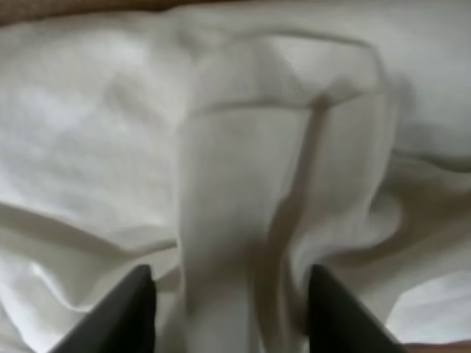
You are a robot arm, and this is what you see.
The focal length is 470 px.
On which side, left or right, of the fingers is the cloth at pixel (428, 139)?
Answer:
Pretty sure it's right.
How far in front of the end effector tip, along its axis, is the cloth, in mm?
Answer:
Close to 66 mm.
